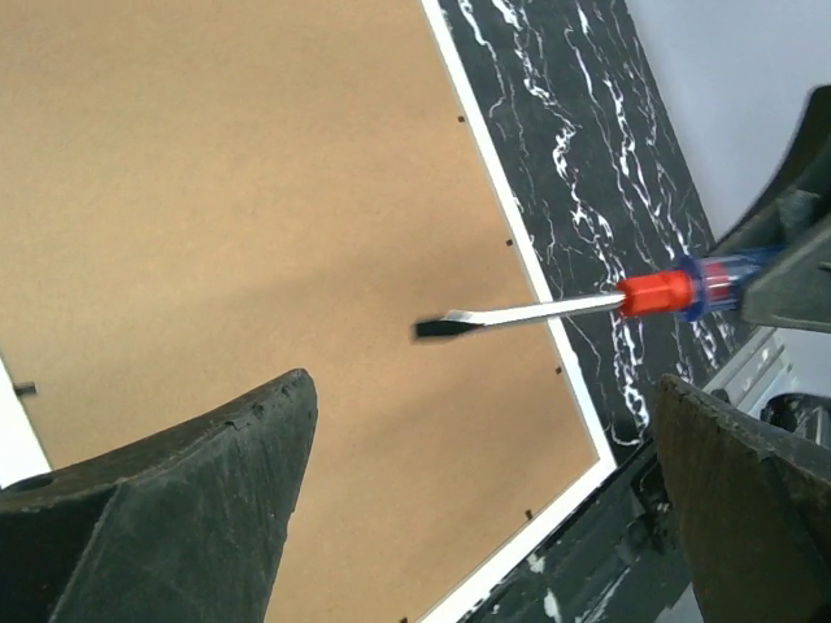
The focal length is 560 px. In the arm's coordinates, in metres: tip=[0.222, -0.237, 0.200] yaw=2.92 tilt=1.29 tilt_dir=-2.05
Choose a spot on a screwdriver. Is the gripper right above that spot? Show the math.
Screwdriver: at (690, 291)
Going straight down, the gripper lands at: (245, 435)
Gap right in the image ≈ 0.072 m
Gap up in the image ≈ 0.038 m
Image right, in the arm's axes = (cos(yaw), sin(yaw)) = (cos(2.92), sin(2.92)) = (-0.976, 0.220)
Image up, in the arm's axes = (-sin(yaw), cos(yaw)) = (-0.220, -0.976)
Move = gap right * image right + gap up * image up = 0.072 * (-0.976, 0.220) + 0.038 * (-0.220, -0.976) = (-0.079, -0.021) m
Target = tip + move = (0.222, -0.237) + (-0.079, -0.021) = (0.143, -0.258) m
Length of the move = sqrt((-0.079)^2 + (-0.021)^2) = 0.082 m
Lined up (within 0.02 m)? 0.082 >= 0.02, so no
